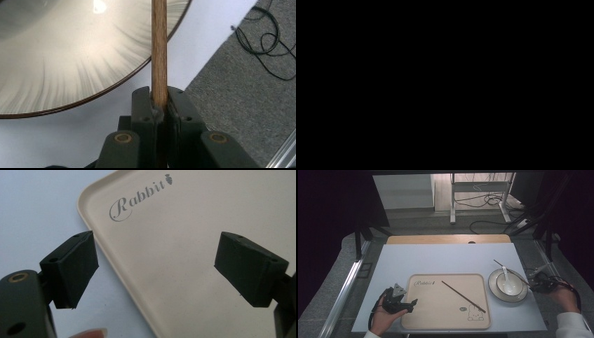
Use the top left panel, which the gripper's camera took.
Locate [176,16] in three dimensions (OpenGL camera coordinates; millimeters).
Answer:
(12, 28, -92)

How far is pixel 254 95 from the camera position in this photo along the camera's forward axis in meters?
0.883

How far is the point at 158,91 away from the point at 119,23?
0.054 meters

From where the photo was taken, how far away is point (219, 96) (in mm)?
857

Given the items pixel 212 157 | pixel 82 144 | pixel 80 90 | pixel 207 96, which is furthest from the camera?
pixel 207 96

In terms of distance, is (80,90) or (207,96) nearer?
(80,90)

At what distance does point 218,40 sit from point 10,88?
12.8 cm

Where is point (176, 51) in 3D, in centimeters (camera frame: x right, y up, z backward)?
(1.8, 2.1, -14.0)

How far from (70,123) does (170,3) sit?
8.8 centimetres

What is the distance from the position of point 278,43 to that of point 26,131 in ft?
3.310

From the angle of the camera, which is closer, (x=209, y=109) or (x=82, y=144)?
(x=82, y=144)

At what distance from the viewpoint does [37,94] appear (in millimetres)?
103

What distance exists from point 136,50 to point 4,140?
93 mm

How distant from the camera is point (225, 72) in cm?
86.1

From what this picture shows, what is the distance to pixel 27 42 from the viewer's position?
0.115 meters

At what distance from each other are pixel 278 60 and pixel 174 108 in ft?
3.206

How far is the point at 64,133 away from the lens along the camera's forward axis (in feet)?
0.411

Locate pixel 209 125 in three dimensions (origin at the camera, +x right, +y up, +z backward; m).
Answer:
(0.244, -0.166, -0.849)

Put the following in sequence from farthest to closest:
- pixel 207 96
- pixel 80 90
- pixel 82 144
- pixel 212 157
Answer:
pixel 207 96 → pixel 82 144 → pixel 80 90 → pixel 212 157

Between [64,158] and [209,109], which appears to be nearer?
[64,158]

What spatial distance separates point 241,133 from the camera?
0.873 m

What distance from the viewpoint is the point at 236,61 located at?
34.26 inches

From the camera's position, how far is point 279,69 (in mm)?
903
